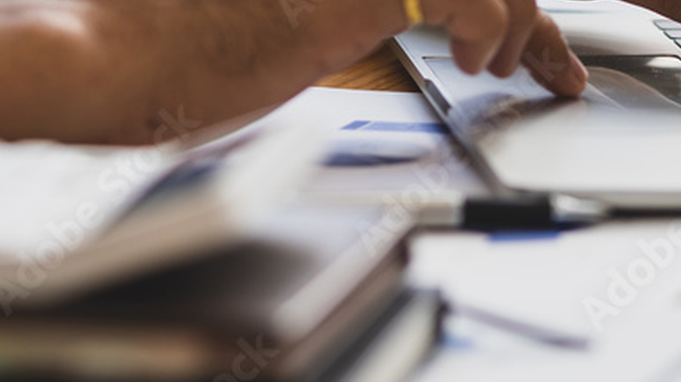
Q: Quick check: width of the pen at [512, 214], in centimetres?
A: I'd say 1.2 centimetres.
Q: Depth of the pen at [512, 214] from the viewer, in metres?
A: 0.798 metres or so.
